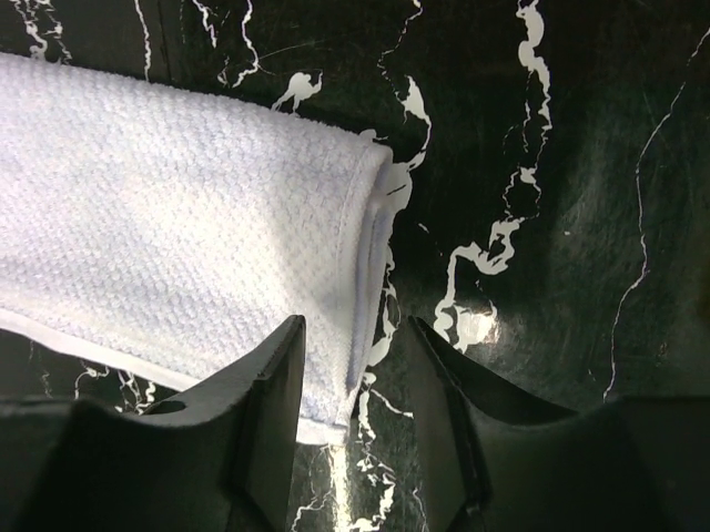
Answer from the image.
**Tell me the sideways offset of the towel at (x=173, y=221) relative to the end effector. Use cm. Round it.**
My estimate is 7 cm to the left.

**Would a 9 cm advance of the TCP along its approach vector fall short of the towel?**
no

